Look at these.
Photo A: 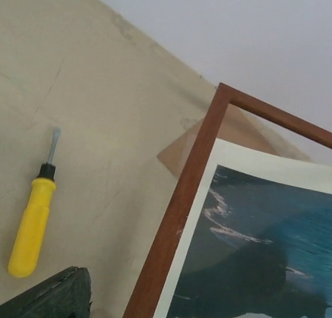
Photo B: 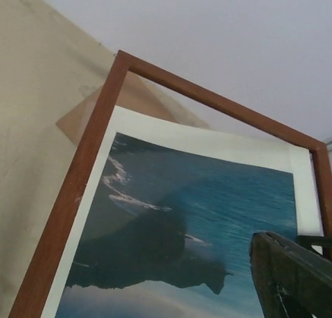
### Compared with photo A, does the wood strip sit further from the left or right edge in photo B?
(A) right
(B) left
A

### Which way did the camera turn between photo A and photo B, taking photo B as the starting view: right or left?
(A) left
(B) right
A

